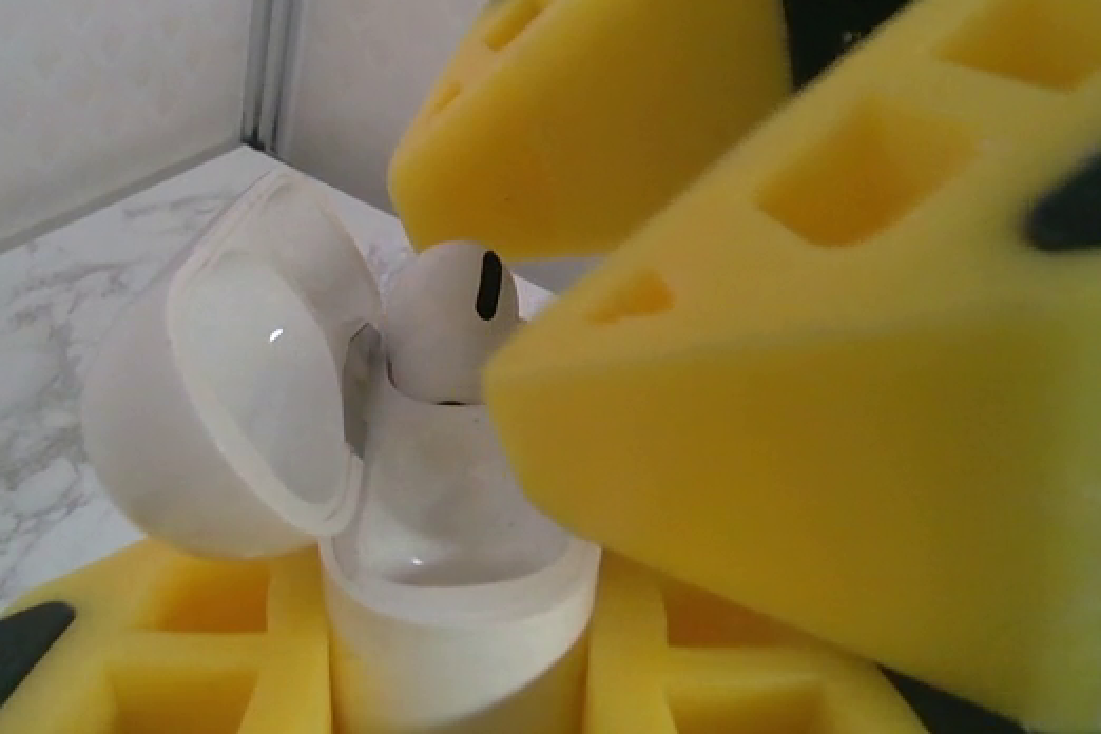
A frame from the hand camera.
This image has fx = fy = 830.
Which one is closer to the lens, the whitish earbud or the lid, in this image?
lid

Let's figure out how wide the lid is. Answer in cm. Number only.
2.3

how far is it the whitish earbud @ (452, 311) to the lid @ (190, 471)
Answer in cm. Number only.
3.7

